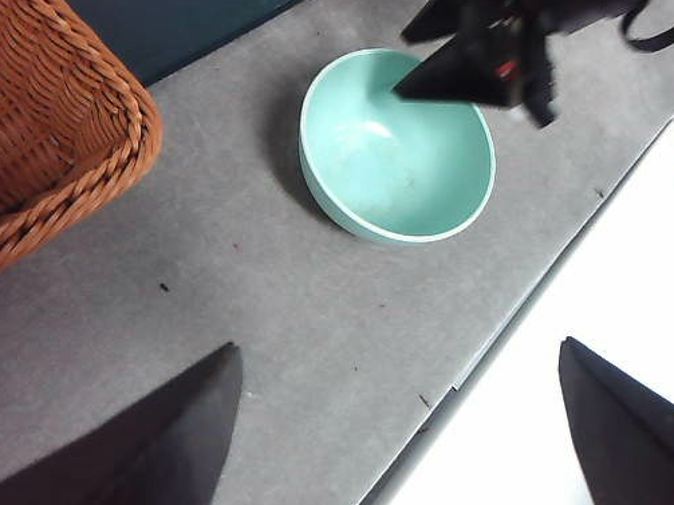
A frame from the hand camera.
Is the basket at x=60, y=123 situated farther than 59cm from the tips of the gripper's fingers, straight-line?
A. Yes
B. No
B.
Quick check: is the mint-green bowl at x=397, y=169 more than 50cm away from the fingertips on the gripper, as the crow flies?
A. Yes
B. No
B.
